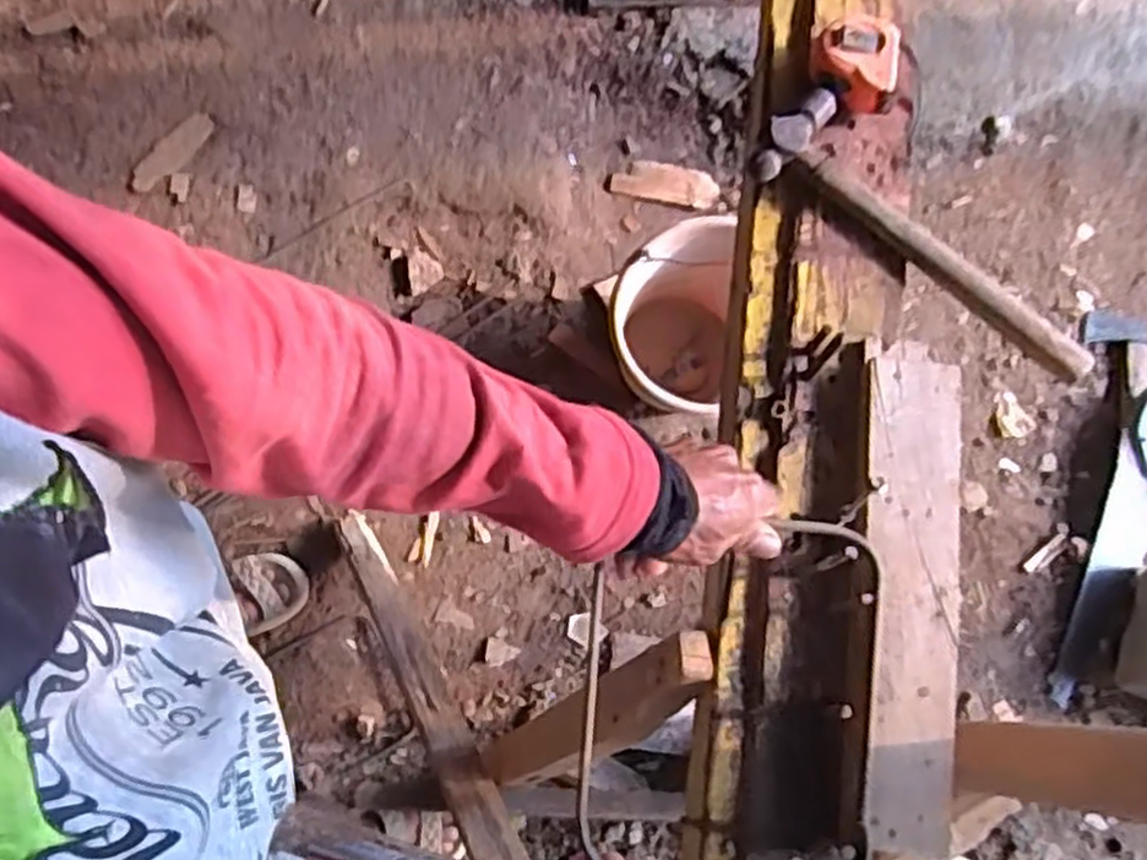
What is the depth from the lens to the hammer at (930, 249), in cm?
61.4
